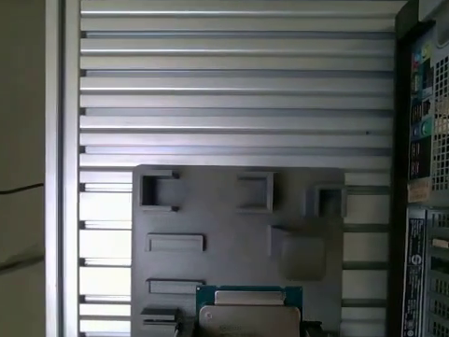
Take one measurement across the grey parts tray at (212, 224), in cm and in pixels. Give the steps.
Actual span ≈ 21.6 cm
Edge pixels: (133, 260), (342, 260)
Span in pixels = 342 − 133 = 209 px
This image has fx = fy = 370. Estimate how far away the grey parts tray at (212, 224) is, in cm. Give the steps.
Depth = focal length × actual span ÷ span in pixels = 370 × 21.6 ÷ 209 = 38.2 cm
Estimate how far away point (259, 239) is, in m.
0.379
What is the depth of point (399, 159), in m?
0.361
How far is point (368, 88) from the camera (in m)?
0.377
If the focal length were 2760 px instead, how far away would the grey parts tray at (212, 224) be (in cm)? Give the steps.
Depth = focal length × actual span ÷ span in pixels = 2760 × 21.6 ÷ 209 = 285.2 cm
